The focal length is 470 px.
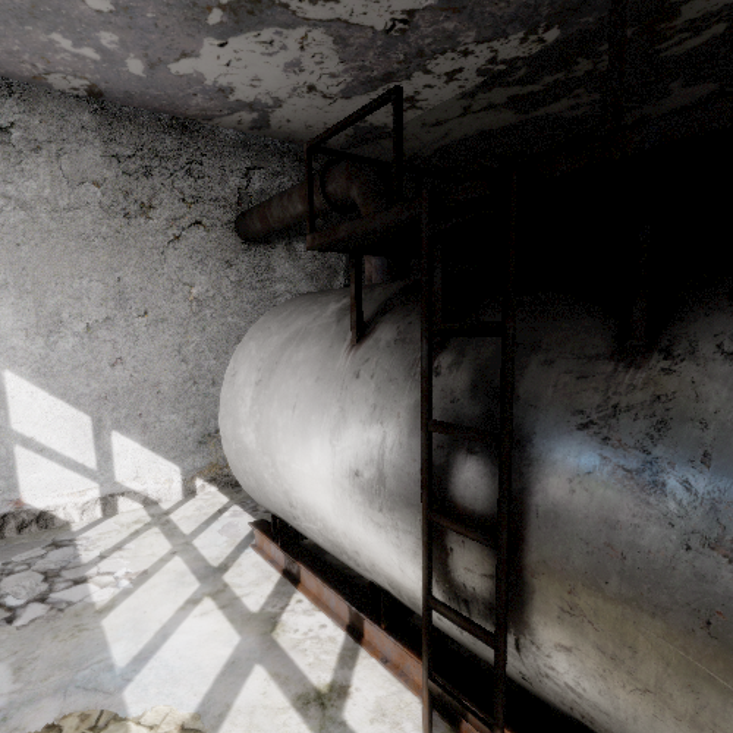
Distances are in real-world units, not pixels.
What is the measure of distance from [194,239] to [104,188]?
1.57 m

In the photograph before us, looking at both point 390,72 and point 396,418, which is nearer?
point 396,418

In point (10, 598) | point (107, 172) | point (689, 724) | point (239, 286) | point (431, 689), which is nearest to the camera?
point (689, 724)

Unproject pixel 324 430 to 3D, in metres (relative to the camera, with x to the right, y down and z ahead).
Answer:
(-0.39, 0.59, 4.23)

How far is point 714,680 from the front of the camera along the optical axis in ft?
6.19

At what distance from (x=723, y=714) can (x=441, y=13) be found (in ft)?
23.1

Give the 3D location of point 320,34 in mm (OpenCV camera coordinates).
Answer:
(-604, -4230, 6293)

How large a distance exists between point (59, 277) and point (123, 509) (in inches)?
161

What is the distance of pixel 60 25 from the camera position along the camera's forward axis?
19.4 ft

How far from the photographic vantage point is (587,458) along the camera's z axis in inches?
93.4

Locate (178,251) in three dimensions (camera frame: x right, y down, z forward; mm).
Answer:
(-3429, -2058, 8574)

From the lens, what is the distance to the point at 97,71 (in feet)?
22.7

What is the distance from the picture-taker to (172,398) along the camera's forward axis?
8605mm

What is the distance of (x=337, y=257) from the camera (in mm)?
10667

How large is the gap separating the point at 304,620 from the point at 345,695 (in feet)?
3.85

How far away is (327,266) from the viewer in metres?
10.5

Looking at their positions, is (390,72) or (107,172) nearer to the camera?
(390,72)

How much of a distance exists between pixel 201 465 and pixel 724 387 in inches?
340

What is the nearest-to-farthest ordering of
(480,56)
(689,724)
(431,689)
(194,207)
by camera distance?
1. (689,724)
2. (431,689)
3. (480,56)
4. (194,207)

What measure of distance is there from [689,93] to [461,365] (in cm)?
828

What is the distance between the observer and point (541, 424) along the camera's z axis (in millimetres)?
2616

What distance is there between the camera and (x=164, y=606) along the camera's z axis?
528cm

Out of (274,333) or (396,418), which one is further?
(274,333)
